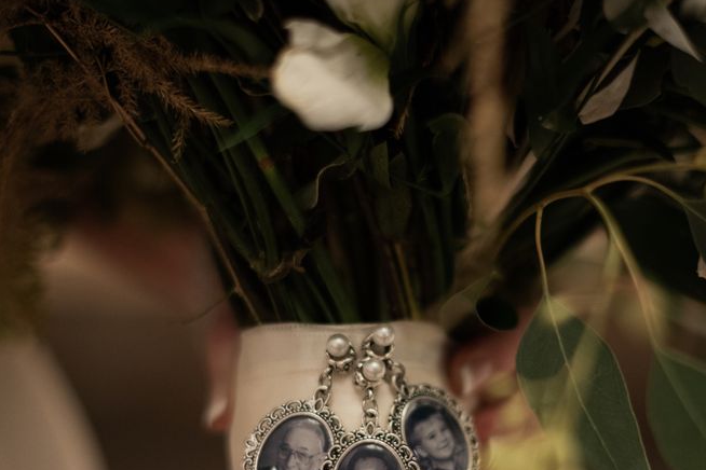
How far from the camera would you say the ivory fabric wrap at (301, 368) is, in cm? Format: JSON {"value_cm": 40.6}
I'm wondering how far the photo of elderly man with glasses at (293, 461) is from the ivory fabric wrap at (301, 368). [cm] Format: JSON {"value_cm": 2.8}
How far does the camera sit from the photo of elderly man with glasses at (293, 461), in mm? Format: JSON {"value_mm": 392}
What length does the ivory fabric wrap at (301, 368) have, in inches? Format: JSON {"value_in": 2.4}
